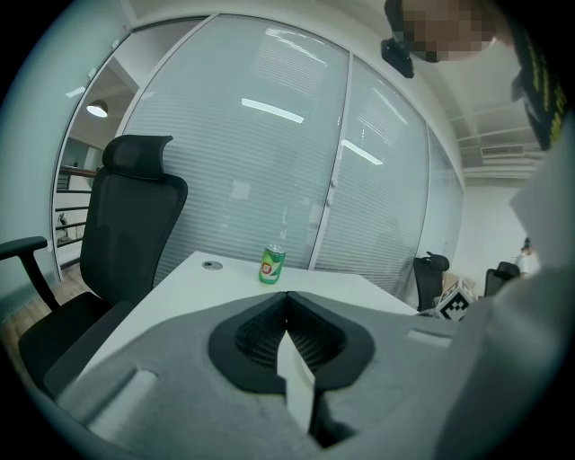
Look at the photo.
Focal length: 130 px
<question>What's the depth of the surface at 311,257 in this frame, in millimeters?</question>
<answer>642 mm.</answer>
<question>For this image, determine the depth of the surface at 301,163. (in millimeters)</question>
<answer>576 mm.</answer>
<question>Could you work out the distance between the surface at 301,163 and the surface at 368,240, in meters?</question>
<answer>0.590 m.</answer>
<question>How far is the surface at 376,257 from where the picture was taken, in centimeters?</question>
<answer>79.8 cm.</answer>
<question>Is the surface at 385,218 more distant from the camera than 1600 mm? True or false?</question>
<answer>False.</answer>
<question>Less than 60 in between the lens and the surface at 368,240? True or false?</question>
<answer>True.</answer>
